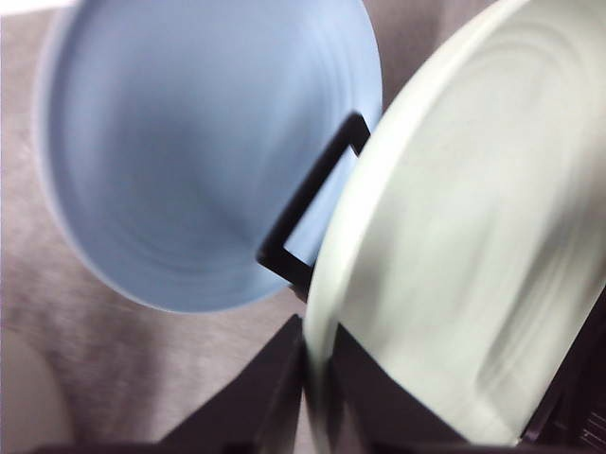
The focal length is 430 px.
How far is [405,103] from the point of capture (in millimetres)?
94

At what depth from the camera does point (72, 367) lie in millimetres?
349

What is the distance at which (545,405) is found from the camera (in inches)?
8.30

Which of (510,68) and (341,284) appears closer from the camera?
(341,284)

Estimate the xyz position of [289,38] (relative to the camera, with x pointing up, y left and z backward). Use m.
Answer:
(0.105, 0.012, -0.241)

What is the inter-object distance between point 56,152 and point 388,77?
0.254 metres

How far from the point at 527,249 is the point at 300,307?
163 millimetres

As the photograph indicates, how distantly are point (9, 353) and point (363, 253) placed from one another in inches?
11.96

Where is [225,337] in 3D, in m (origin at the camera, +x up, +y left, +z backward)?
(-0.082, 0.063, -0.315)

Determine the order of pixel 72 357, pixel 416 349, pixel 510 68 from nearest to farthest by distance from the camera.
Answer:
pixel 510 68
pixel 416 349
pixel 72 357

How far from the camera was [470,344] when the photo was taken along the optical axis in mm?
182

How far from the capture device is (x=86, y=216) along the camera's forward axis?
0.188 metres

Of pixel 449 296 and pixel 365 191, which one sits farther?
pixel 449 296

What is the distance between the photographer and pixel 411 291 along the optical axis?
0.148m

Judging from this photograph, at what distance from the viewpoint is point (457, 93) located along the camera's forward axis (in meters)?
0.122

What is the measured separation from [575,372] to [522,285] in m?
0.070

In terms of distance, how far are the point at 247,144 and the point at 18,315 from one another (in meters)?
0.293

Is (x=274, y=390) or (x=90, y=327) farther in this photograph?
(x=90, y=327)

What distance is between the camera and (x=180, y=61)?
0.206 meters

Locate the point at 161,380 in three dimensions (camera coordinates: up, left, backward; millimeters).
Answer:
(-115, 111, -319)

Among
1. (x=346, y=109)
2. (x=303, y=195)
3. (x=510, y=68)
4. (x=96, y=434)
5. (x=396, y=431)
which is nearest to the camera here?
(x=396, y=431)

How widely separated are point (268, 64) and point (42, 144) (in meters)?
0.124

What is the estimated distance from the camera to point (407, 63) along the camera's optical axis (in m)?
0.341
